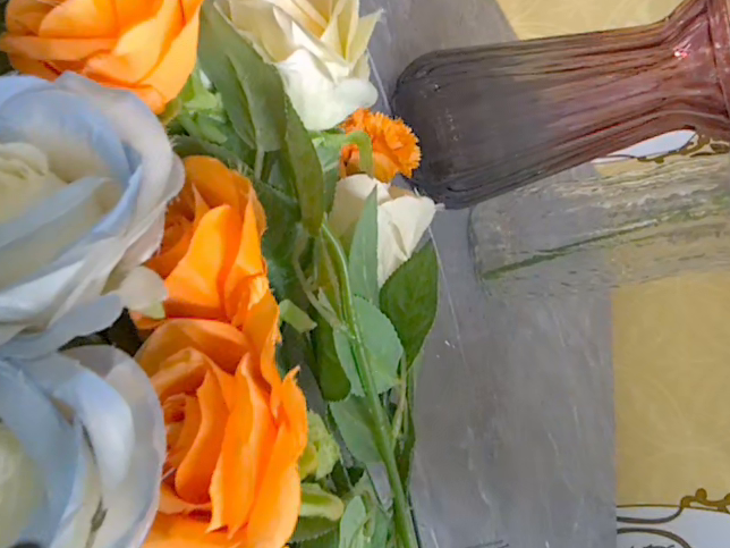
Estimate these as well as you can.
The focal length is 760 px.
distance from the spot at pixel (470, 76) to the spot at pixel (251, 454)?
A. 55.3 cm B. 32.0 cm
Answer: B. 32.0 cm
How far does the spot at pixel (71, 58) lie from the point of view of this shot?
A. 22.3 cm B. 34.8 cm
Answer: A. 22.3 cm
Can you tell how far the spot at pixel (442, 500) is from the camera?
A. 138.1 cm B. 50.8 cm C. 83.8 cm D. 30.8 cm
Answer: B. 50.8 cm
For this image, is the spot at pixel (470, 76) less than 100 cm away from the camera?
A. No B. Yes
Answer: B. Yes
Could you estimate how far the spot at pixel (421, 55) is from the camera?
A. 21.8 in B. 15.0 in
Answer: A. 21.8 in
